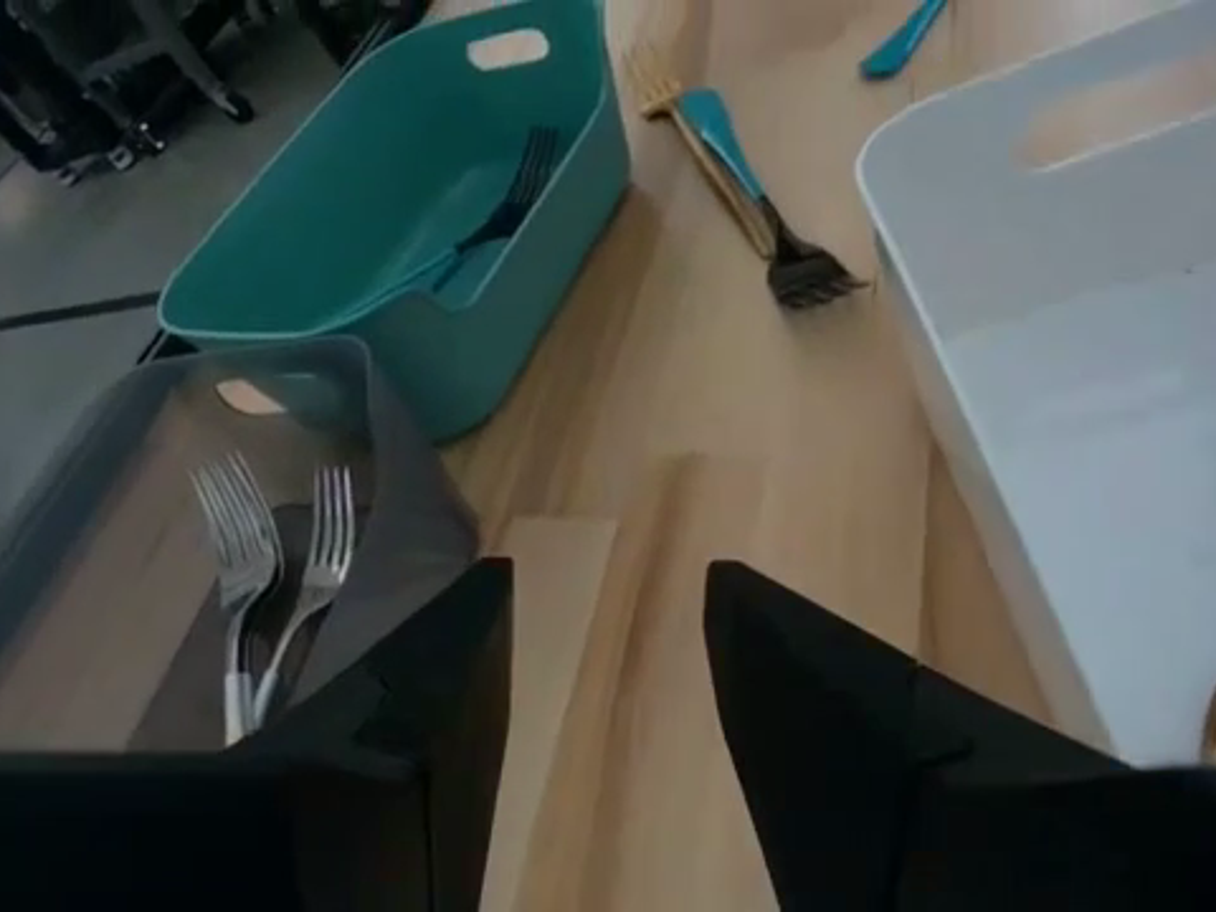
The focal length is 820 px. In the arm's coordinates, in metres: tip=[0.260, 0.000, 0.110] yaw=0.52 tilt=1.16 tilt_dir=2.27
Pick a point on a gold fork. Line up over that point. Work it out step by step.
Gold fork: pixel (657, 87)
Spot straight below the gripper: (786, 879)
Offset right in the picture ≈ 0.015 m (measured parallel to the ground, though from here the point appears left of the landing spot)
Offset up in the picture ≈ 0.377 m
Picture right, in the arm's axes = (cos(yaw), sin(yaw)) = (cos(0.52), sin(0.52)) = (0.868, 0.497)
Picture up, in the arm's axes = (-sin(yaw), cos(yaw)) = (-0.497, 0.868)
Move = offset right × picture right + offset up × picture up = 0.015 × (0.868, 0.497) + 0.377 × (-0.497, 0.868) = (-0.174, 0.335) m
New position = tip + move = (0.260, 0.000) + (-0.174, 0.335) = (0.086, 0.335) m
Distance to move = √((-0.174)² + 0.335²) = 0.377 m
Lined up to begin with (within 0.02 m)? 0.377 ≥ 0.02, so no
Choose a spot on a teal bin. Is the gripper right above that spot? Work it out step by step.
Teal bin: pixel (381, 186)
Spot straight below the gripper: (786, 879)
Offset right in the picture ≈ -0.130 m
Offset up in the picture ≈ 0.336 m
Picture right, in the arm's axes = (cos(yaw), sin(yaw)) = (cos(0.52), sin(0.52)) = (0.868, 0.497)
Picture up, in the arm's axes = (-sin(yaw), cos(yaw)) = (-0.497, 0.868)
Move = offset right × picture right + offset up × picture up = -0.130 × (0.868, 0.497) + 0.336 × (-0.497, 0.868) = (-0.280, 0.227) m
New position = tip + move = (0.260, 0.000) + (-0.280, 0.227) = (-0.020, 0.227) m
Distance to move = √((-0.280)² + 0.227²) = 0.360 m
Lined up (within 0.02 m)? 0.360 ≥ 0.02, so no
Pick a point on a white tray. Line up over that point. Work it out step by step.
White tray: pixel (1118, 279)
Spot straight below the gripper: (786, 879)
Offset right in the picture ≈ 0.129 m
Offset up in the picture ≈ 0.141 m
Picture right, in the arm's axes = (cos(yaw), sin(yaw)) = (cos(0.52), sin(0.52)) = (0.868, 0.497)
Picture up, in the arm's axes = (-sin(yaw), cos(yaw)) = (-0.497, 0.868)
Move = offset right × picture right + offset up × picture up = 0.129 × (0.868, 0.497) + 0.141 × (-0.497, 0.868) = (0.042, 0.187) m
New position = tip + move = (0.260, 0.000) + (0.042, 0.187) = (0.302, 0.187) m
Distance to move = √(0.042² + 0.187²) = 0.192 m
Lined up to begin with (within 0.02 m)? 0.192 ≥ 0.02, so no
